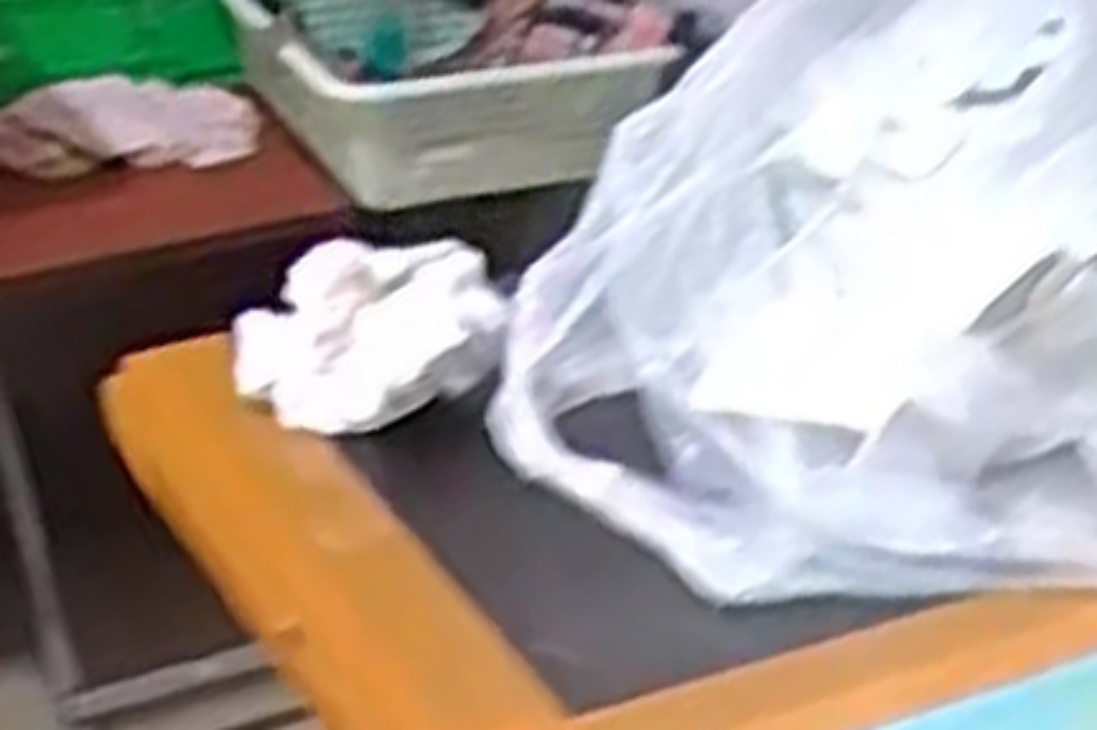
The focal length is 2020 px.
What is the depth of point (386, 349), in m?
0.681
